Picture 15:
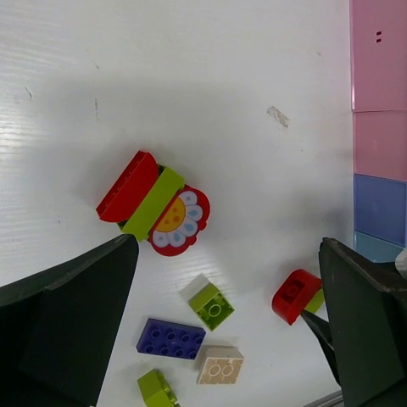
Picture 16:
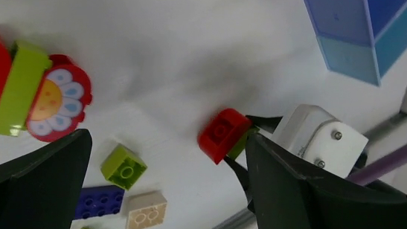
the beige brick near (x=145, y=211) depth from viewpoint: 322 millimetres.
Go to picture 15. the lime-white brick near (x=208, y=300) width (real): 38 millimetres.
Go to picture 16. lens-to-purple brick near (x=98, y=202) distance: 296 millimetres.
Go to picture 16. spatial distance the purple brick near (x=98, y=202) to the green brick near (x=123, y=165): 51 millimetres.
